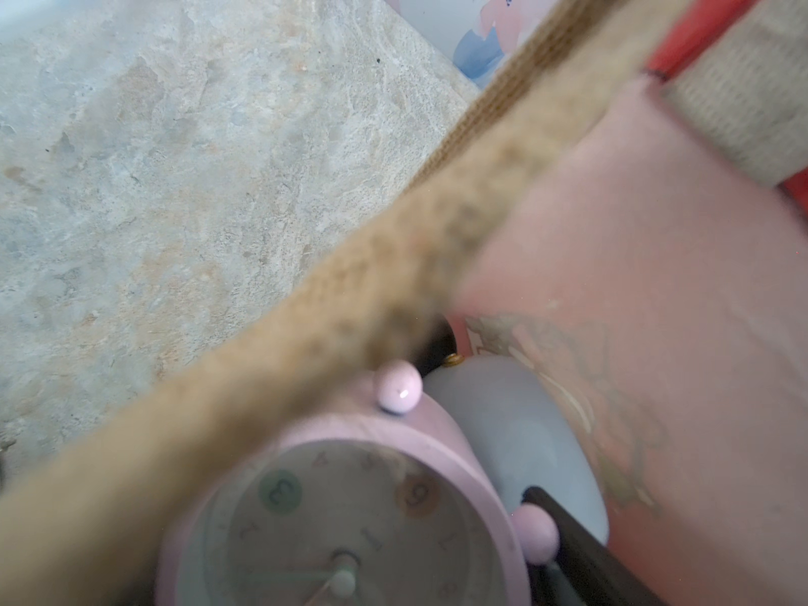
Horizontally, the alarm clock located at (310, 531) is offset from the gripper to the left.
